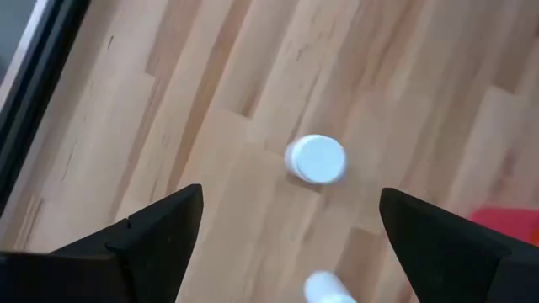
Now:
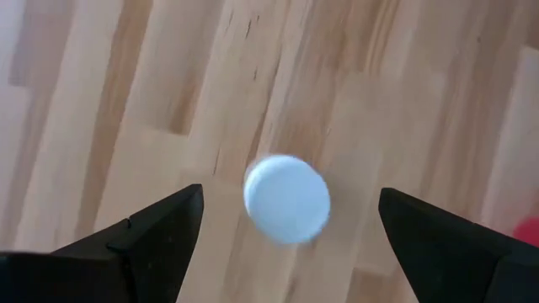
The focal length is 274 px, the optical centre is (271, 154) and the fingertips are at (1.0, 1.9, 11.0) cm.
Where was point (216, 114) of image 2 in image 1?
[272, 107]
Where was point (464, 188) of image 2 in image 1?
[437, 179]
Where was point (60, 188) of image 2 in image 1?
[163, 148]
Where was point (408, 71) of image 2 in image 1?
[405, 95]
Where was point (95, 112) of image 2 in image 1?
[193, 97]
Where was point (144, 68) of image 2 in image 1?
[229, 70]
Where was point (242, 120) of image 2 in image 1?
[289, 113]
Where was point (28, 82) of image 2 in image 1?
[155, 72]
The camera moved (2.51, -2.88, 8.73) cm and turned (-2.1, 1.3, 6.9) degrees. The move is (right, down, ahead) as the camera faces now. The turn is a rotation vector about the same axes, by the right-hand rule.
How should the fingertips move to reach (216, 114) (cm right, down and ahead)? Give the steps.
In image 1: (272, 107)
Lens distortion: small
Corrected for the turn = (272, 107) rotated by (2.1, -1.3, -6.9) degrees = (259, 97)
Parallax in x = 259 - 216 = 43 px
Pixels from centre = 259 - 271 = -12 px
Depth = (focal length * move right - pixels from centre * move ahead) / parallax = (274 * 2.51 - (-12) * 8.73) / 43 = (687.74 - (-104.76)) / 43 = 792.5 / 43 = 18.4 cm
Right of the camera = (x - centre x) * depth / focal length = (216 - 271) * 18.4 / 274 = -3.7 cm
Down from the camera = (y - centre y) * depth / focal length = (114 - 154) * 18.4 / 274 = -2.7 cm
From the fingertips = (right, down, depth) - fingertips = (-3.7, -2.7, 18.4) - (1.0, 1.9, 11.0) = (-4.7, -4.6, 7.4) cm
Would closing now pinch that exact spot? no
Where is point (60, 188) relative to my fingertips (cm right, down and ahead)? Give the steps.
In image 1: (163, 148)
Lens distortion: small
Corrected for the turn = (163, 148) rotated by (2.1, -1.3, -6.9) degrees = (155, 151)
Parallax in x = 155 - 60 = 95 px
Pixels from centre = 155 - 271 = -116 px
Depth = (focal length * move right - pixels from centre * move ahead) / parallax = (274 * 2.51 - (-116) * 8.73) / 95 = (687.74 - (-1012.68)) / 95 = 1700.42 / 95 = 17.9 cm
Right of the camera ≈ -14.0 cm
Down from the camera ≈ 2.3 cm
From the fingertips = (right, down, depth) - fingertips = (-14.0, 2.3, 17.9) - (1.0, 1.9, 11.0) = (-15.0, 0.4, 6.9) cm
Would closing now pinch that exact spot? no
